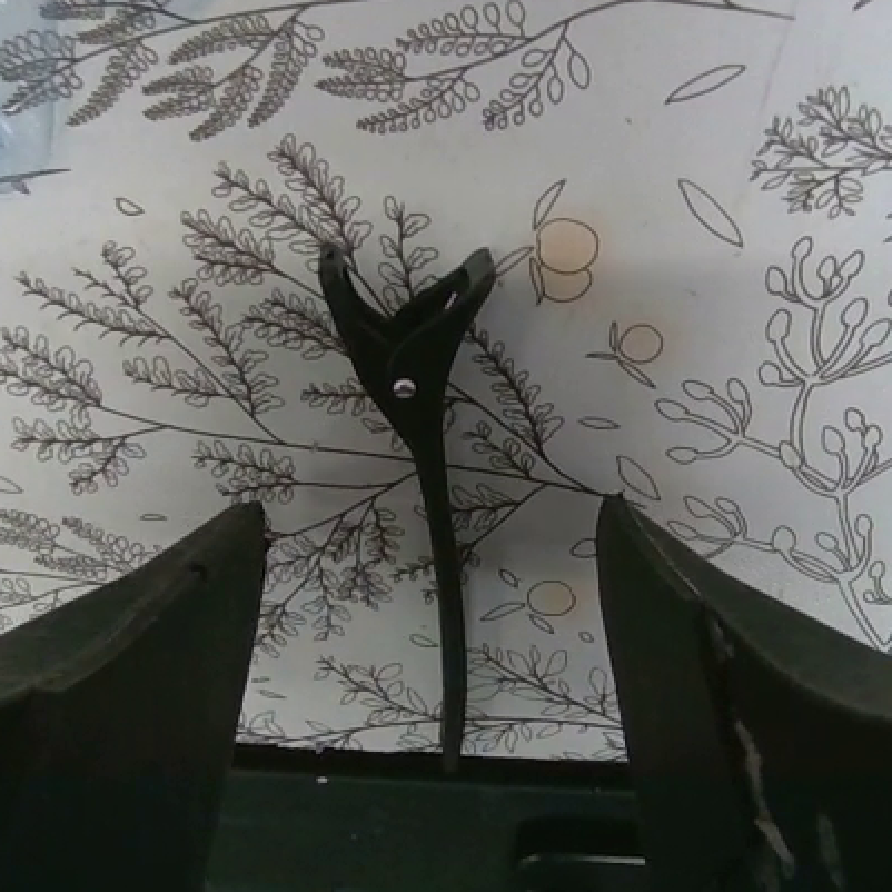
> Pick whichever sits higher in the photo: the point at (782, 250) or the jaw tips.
The point at (782, 250).
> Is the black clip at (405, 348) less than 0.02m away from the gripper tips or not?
Nope.
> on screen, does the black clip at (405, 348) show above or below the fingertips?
Above.
